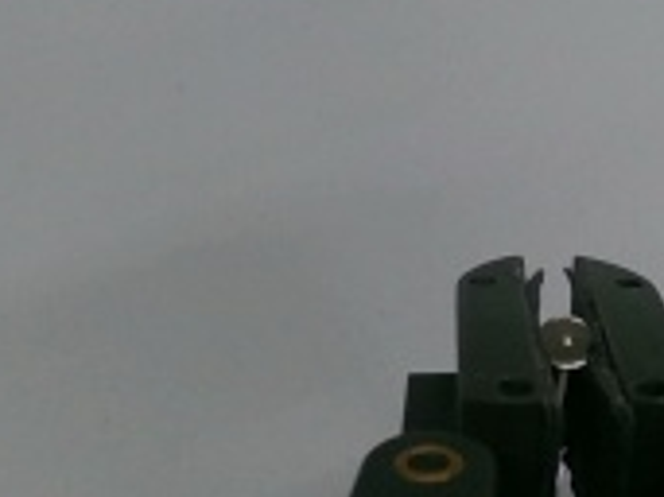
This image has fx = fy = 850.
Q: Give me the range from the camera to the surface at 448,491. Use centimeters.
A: 7 cm
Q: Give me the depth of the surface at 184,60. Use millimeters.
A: 179 mm
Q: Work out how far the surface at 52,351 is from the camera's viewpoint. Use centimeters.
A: 16 cm
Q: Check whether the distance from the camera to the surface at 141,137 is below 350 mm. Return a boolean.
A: true
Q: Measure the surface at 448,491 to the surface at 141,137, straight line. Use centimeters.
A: 12 cm
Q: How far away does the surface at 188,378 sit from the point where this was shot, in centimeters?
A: 15 cm
